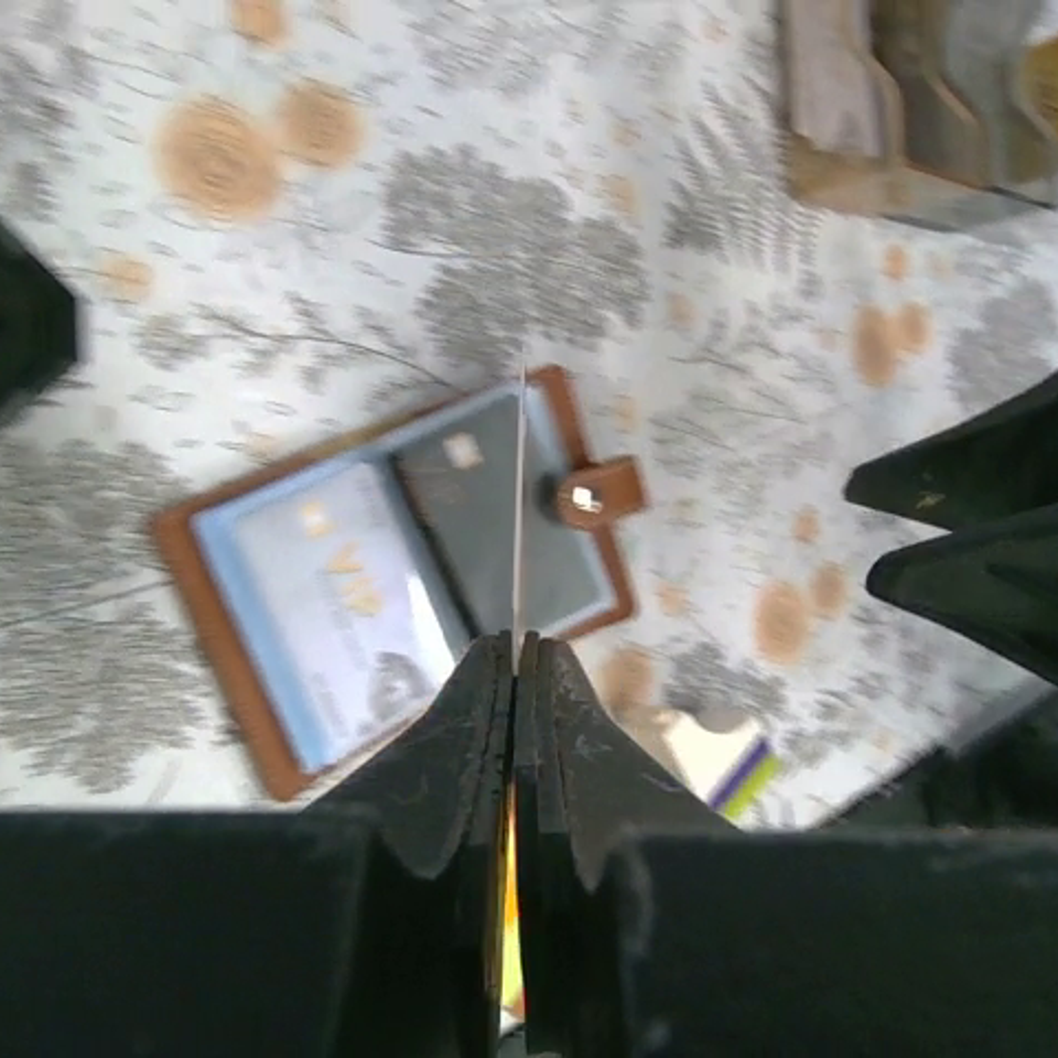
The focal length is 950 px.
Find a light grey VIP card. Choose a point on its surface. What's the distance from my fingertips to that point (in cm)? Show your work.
Where the fingertips would meet: pixel (521, 658), depth ≈ 14.9 cm
Light grey VIP card: pixel (320, 541), depth ≈ 32.1 cm
Ahead = object depth - fingertip depth = 32.1 - 14.9 = 17.2 cm
Right of the fingertips ≈ -7.1 cm
Down from the fingertips ≈ -1.8 cm
Straight-line distance = √(ahead² + right² + down²) = √(17.2² + (-7.1)² + (-1.8)²) = 18.7 cm
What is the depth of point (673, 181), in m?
0.44
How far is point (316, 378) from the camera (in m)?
0.33
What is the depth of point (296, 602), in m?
0.32
